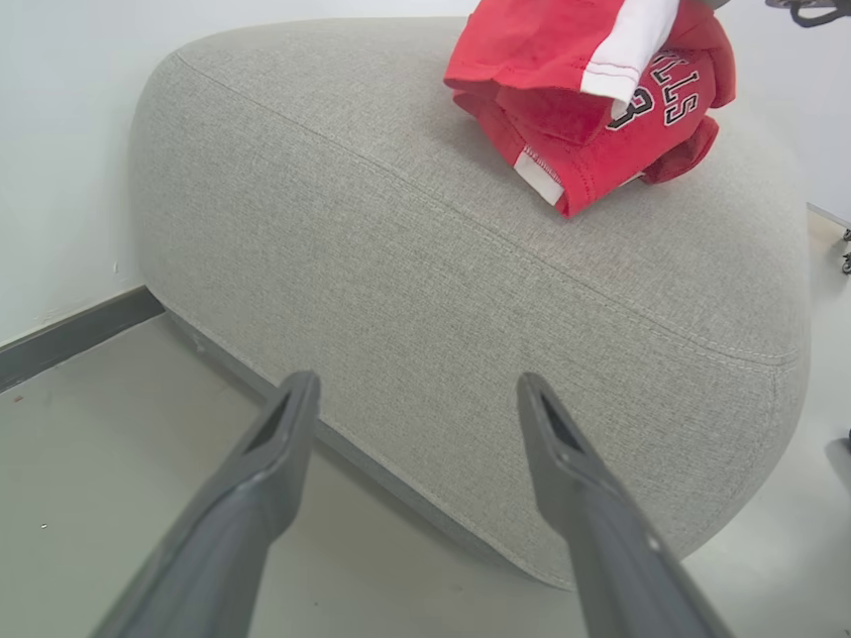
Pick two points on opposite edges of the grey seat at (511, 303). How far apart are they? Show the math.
Physical span ≈ 52.4 cm
Edge pixels: (129, 178), (804, 400)
Span in pixels = √((804 - 129)² + (400 - 178)²) = 711 px
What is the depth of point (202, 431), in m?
0.514
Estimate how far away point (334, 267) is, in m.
0.338
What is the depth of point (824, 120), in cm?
120.3
